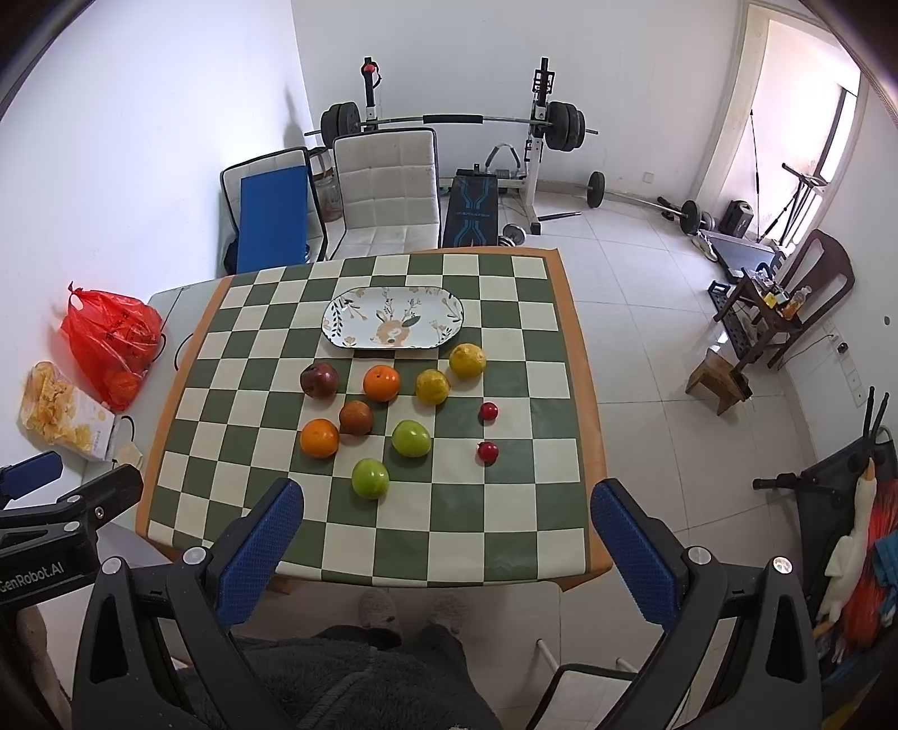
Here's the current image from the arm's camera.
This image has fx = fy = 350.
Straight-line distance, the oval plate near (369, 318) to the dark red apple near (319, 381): 18.8 centimeters.
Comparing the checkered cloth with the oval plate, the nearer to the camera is the checkered cloth.
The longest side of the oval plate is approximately 28.1 centimeters.
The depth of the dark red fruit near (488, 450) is 51.7 centimeters.
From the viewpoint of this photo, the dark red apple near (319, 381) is 54.6 centimeters away.
